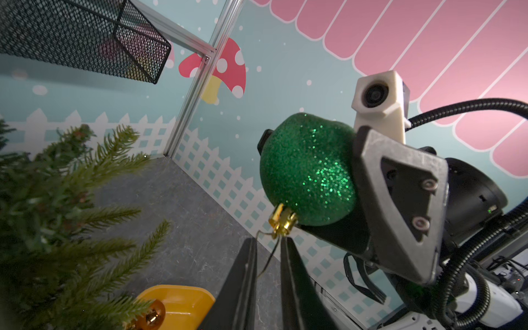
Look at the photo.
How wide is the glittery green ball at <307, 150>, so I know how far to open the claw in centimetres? 4.1 cm.
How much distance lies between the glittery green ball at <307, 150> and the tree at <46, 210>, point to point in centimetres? 12.8 cm.
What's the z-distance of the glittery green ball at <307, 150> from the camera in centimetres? 7.7 cm.
